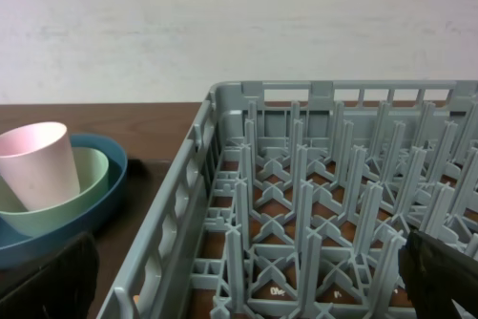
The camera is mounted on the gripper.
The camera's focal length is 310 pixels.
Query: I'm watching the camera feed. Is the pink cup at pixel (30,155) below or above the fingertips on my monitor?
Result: Above.
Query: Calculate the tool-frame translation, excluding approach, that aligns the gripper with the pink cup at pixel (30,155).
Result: 205 millimetres to the left, 58 millimetres down.
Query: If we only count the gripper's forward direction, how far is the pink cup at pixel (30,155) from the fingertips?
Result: 188 millimetres.
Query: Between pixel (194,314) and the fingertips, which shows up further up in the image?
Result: The fingertips.
